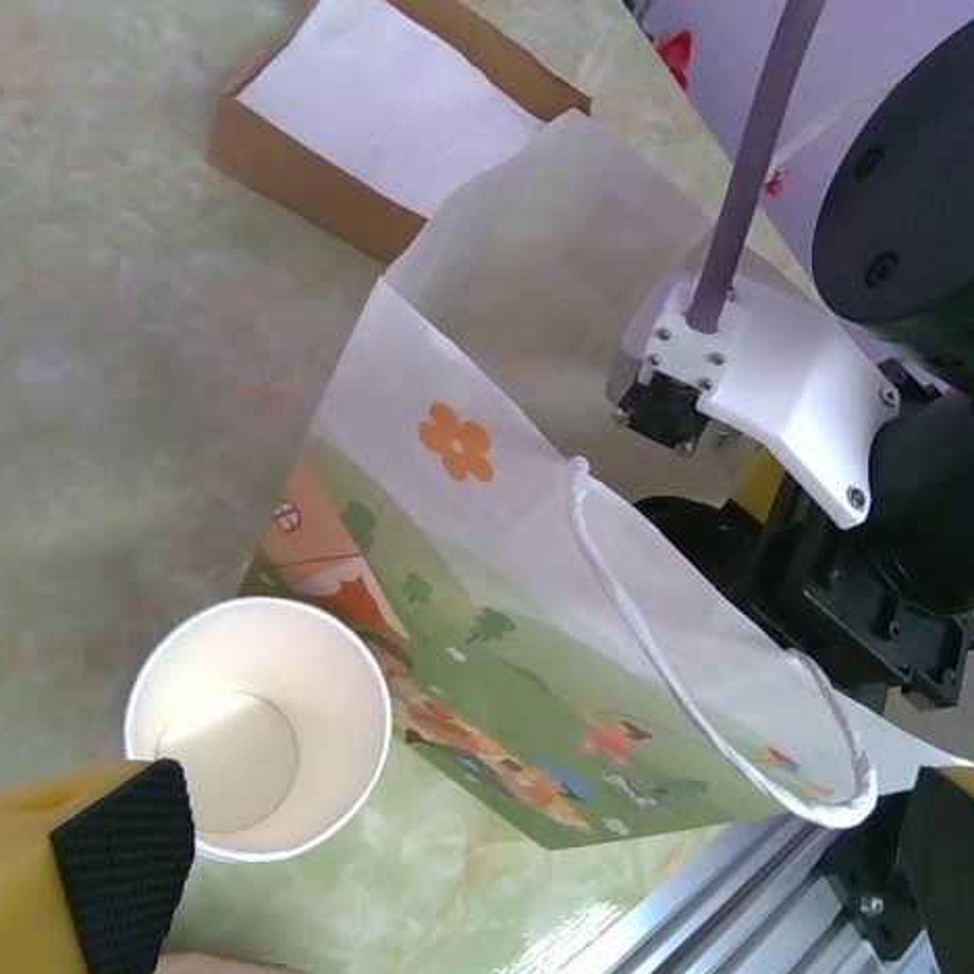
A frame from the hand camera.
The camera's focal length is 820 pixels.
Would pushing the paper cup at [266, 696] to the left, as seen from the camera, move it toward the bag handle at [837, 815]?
no

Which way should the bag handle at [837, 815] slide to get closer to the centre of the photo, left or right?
left

